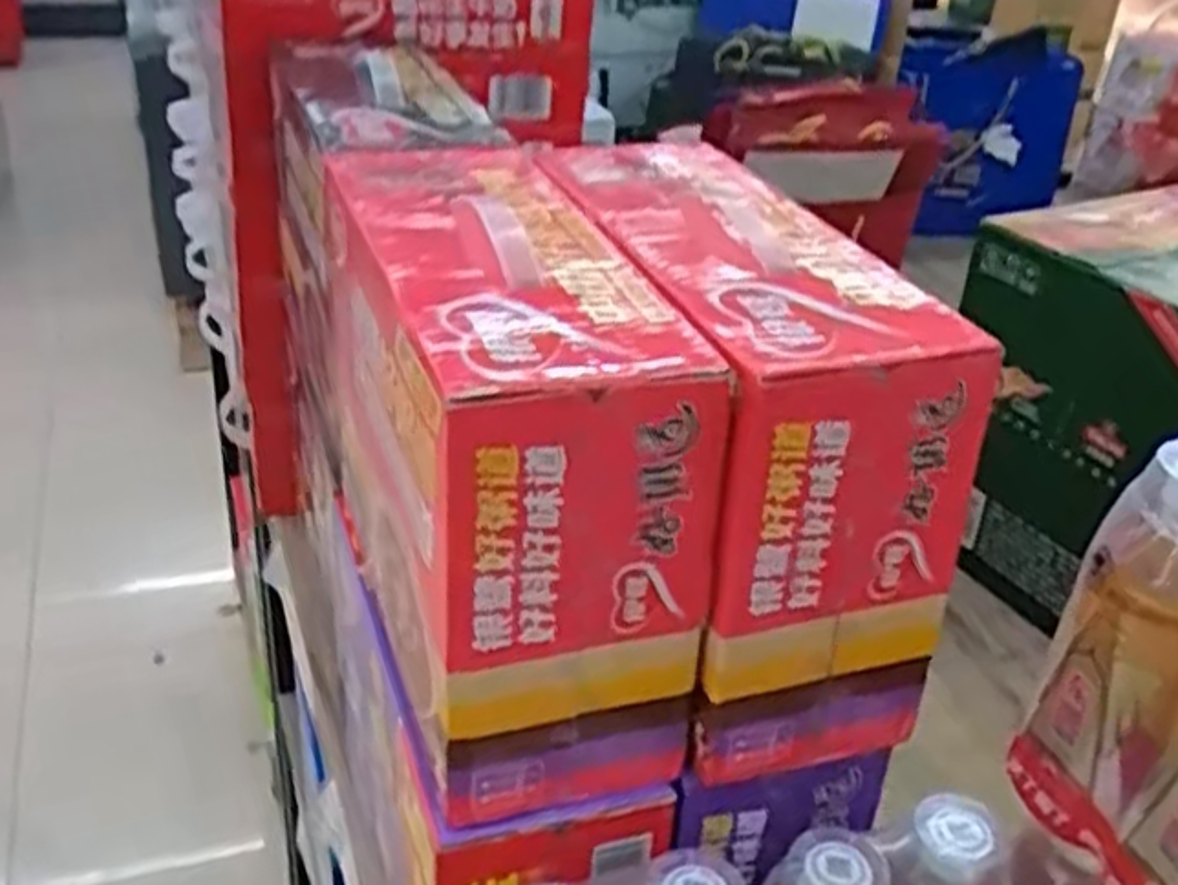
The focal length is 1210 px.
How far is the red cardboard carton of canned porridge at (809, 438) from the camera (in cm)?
58.0
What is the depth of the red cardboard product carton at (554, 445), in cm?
56.7
